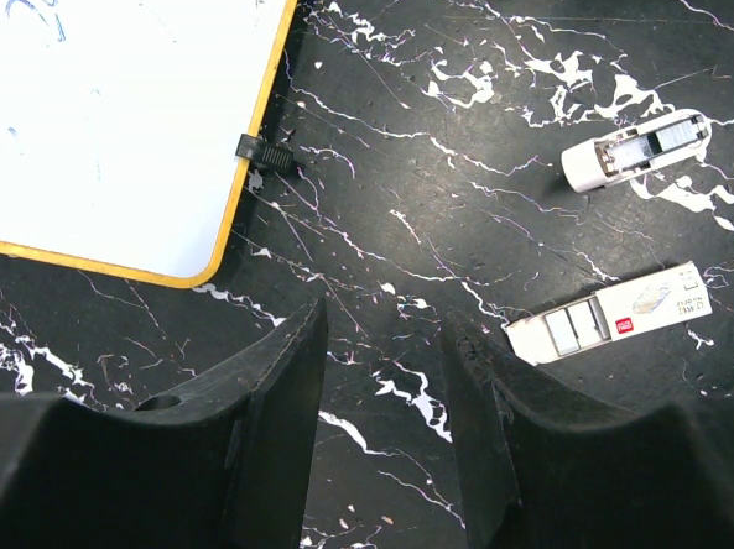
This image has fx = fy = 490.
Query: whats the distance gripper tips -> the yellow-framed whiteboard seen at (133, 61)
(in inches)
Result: Something like 8.0 in.
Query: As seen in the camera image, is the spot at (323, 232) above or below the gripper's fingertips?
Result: The spot at (323, 232) appears above the gripper's fingertips in the camera image.
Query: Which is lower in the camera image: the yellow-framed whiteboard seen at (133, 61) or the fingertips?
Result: The fingertips are lower in the camera image.
